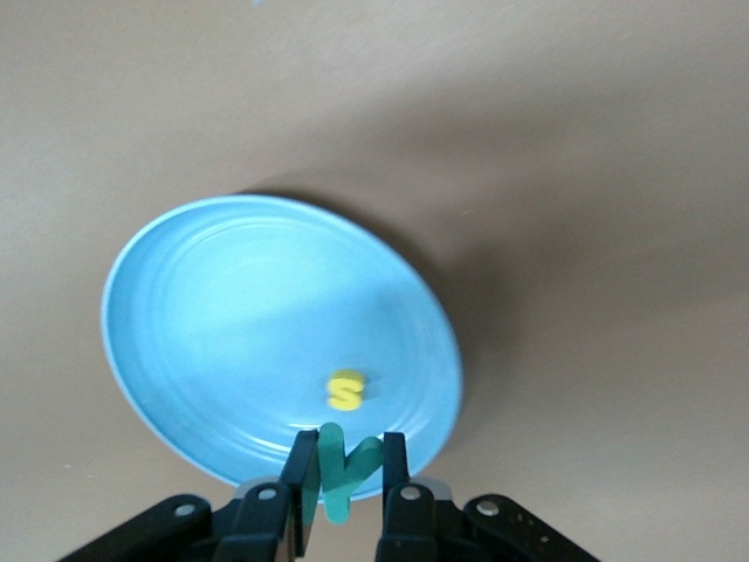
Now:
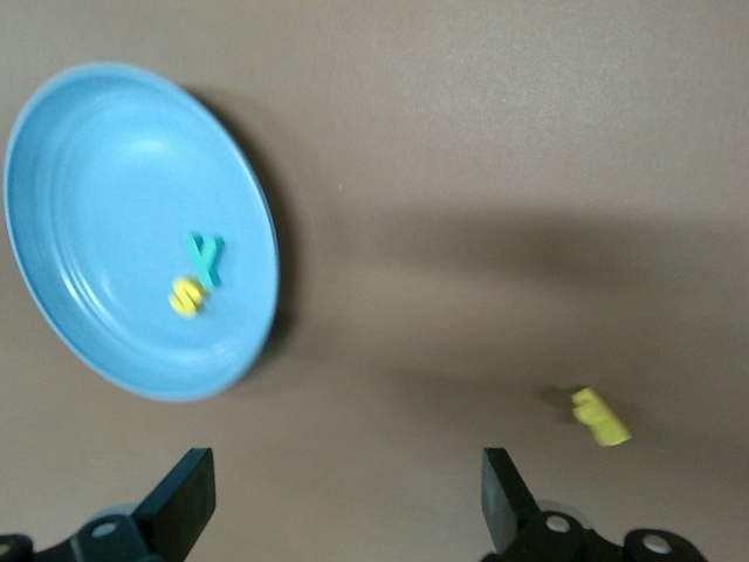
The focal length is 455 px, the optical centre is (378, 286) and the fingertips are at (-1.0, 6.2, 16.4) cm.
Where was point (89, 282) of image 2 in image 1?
[238, 425]
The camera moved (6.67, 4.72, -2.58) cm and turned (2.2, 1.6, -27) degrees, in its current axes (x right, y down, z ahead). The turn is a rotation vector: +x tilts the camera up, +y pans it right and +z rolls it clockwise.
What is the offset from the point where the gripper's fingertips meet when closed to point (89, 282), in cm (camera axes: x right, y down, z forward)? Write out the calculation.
Match in image 1: (238, 425)
Lens distortion: small
Without the rotation = (238, 425) rotated by (-2.2, -1.6, 27) degrees = (170, 362)
Parallax in x = 170 - 89 = 81 px
Pixels from centre = 170 - 378 = -208 px
Depth = (focal length * move right - pixels from centre * move ahead) / parallax = (455 * 6.67 - (-208) * (-2.58)) / 81 = (3034.85 - 536.64) / 81 = 2498.21 / 81 = 30.8 cm
Right of the camera: about -19.8 cm
Down from the camera: about -0.2 cm
From the fingertips = (right, down, depth) - fingertips = (-19.8, -0.2, 30.8) - (-1.0, 6.2, 16.4) = (-18.8, -6.4, 14.4) cm
Would closing now pinch that exact spot? no
